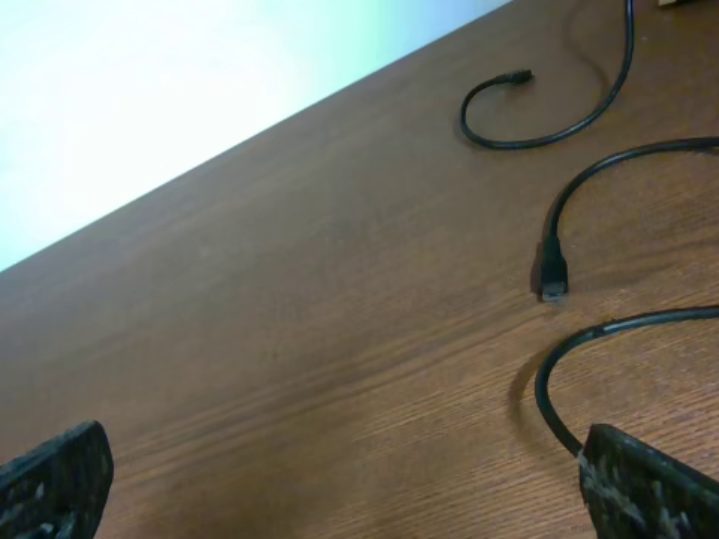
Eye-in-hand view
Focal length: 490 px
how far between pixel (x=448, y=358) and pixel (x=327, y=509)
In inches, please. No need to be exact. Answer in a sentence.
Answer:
Measured in 3D, the distance from pixel (x=448, y=358) to pixel (x=327, y=509) is 4 inches.
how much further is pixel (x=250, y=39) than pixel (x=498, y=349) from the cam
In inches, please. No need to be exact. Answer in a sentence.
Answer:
How much farther pixel (x=250, y=39) is than pixel (x=498, y=349) from the camera: 11 inches.
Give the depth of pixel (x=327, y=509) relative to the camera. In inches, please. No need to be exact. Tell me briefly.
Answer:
The depth of pixel (x=327, y=509) is 9 inches.
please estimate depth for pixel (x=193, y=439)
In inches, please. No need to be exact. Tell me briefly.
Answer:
The photo places pixel (x=193, y=439) at a depth of 12 inches.
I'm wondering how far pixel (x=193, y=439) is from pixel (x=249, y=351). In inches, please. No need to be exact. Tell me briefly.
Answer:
The distance separating pixel (x=249, y=351) and pixel (x=193, y=439) is roughly 3 inches.
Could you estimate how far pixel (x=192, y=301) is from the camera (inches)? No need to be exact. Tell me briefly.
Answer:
From the lens, pixel (x=192, y=301) is about 16 inches away.
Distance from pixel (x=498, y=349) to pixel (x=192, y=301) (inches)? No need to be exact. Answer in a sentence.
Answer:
In the real scene, pixel (x=192, y=301) and pixel (x=498, y=349) are separated by 10 inches, point to point.
